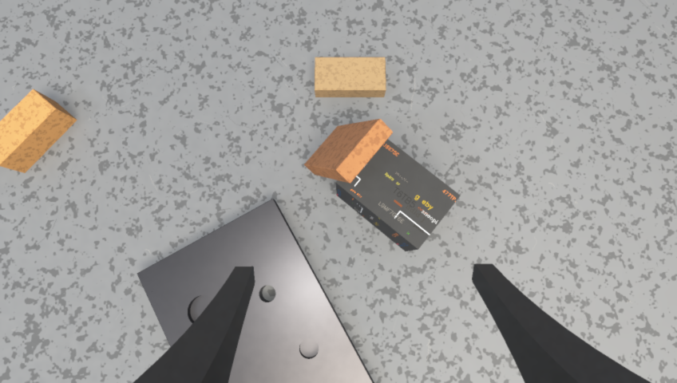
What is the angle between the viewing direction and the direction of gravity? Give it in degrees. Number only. 10
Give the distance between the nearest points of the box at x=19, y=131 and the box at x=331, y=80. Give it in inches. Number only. 9.6
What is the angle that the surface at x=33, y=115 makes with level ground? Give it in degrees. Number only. 0
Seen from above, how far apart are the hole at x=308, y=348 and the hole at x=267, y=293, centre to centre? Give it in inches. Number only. 2.4
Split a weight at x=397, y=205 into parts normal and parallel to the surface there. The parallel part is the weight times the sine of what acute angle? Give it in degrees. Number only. 0
